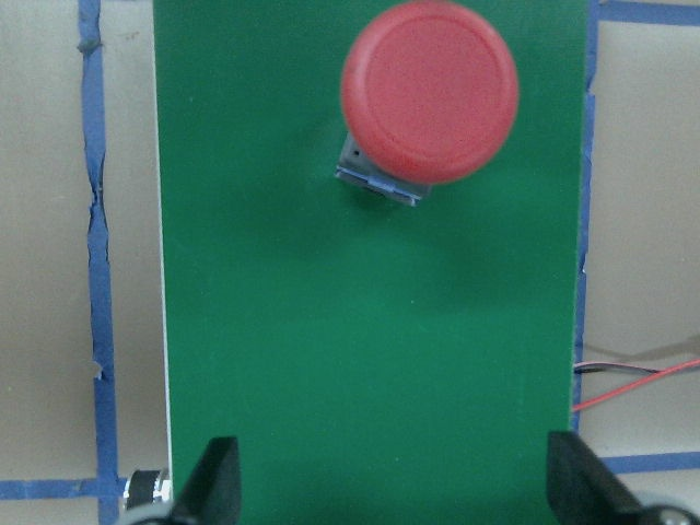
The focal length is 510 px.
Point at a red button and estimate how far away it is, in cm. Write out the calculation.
Position in the image: (429, 92)
Edges: (365, 27), (492, 154)
Apparent size = √((492 - 365)² + (154 - 27)²) = 180 px
Physical size ≈ 4.5 cm
Distance = focal length · physical size / apparent size = 510 · 4.5 / 180 = 12.8 cm
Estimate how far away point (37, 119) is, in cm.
23.5
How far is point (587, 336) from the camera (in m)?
0.268
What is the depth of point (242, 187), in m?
0.174
